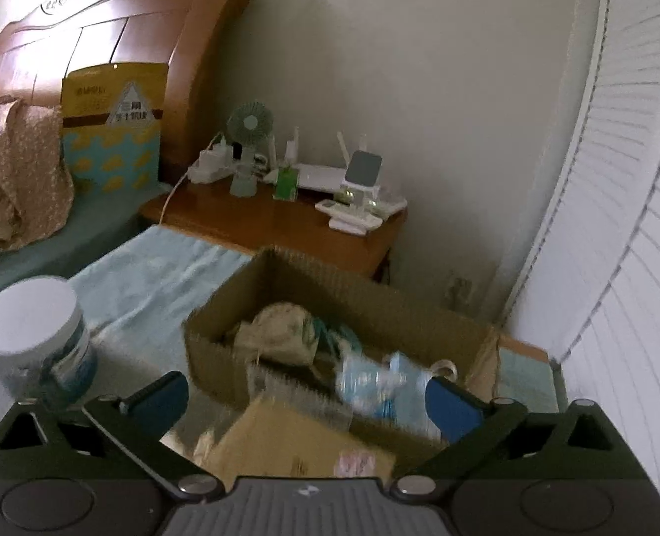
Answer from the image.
Next, the distance between the spot at pixel x=228, y=3 and the spot at pixel x=241, y=25.
(A) 12.4 centimeters
(B) 1.4 centimeters
(C) 5.9 centimeters
(D) 2.8 centimeters
-> A
Guess how far the spot at pixel x=241, y=25 is from the lens.
(A) 82.9 centimeters
(B) 59.1 centimeters
-> A
What's the z-distance of the spot at pixel x=98, y=421 from the camera?
(A) 17.4 centimeters
(B) 4.0 centimeters
(C) 6.6 centimeters
(D) 10.7 centimeters
-> C
